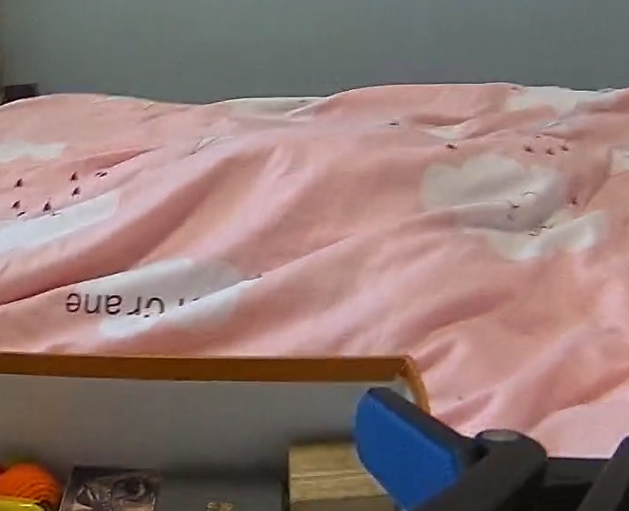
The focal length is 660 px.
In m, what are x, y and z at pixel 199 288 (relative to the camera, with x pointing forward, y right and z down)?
(0.555, -0.095, 0.028)

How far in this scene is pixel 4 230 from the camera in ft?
2.01

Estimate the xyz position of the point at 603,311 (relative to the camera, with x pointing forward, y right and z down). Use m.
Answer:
(0.571, 0.264, 0.050)

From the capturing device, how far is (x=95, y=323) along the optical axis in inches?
20.92

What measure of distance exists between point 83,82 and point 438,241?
71.90 inches

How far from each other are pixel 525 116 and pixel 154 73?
1376 millimetres

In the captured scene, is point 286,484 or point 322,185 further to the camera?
point 322,185

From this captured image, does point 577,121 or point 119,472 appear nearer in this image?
point 119,472

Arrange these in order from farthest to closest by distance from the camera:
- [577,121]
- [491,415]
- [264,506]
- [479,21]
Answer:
1. [479,21]
2. [577,121]
3. [491,415]
4. [264,506]

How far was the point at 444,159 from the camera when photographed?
0.68m

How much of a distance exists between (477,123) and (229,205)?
0.52 meters

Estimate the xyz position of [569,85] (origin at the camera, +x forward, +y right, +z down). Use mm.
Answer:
(1977, 826, -510)

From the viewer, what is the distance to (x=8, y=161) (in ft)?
2.89

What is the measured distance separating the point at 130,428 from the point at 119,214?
281mm

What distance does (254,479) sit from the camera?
0.38 m

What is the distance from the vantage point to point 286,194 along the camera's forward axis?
1.979ft

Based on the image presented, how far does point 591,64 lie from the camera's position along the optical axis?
76.54 inches

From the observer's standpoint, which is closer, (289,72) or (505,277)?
(505,277)

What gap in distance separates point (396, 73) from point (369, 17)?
187 mm

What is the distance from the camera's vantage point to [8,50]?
2.04m

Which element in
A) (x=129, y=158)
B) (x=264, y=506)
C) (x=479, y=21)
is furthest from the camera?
(x=479, y=21)

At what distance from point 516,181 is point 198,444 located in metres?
0.46

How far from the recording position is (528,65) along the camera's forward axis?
196.6cm
